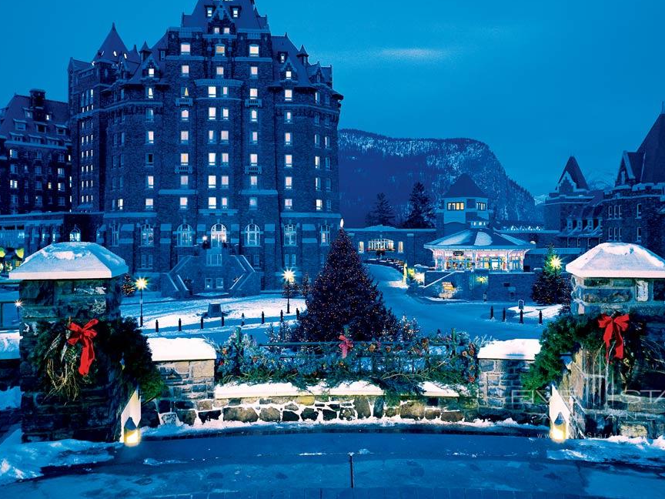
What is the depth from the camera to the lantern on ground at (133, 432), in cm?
685.5
